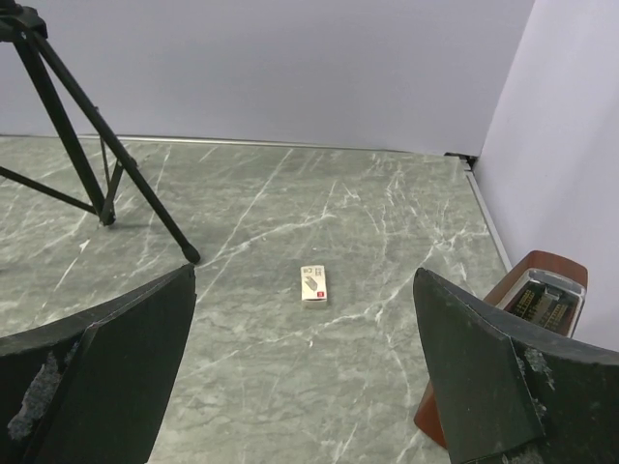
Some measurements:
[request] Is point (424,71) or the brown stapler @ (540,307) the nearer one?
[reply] the brown stapler @ (540,307)
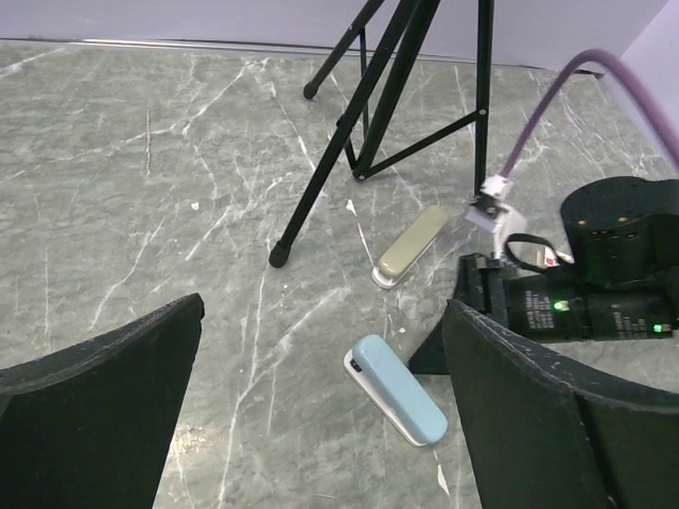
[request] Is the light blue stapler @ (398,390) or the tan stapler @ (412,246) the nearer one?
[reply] the light blue stapler
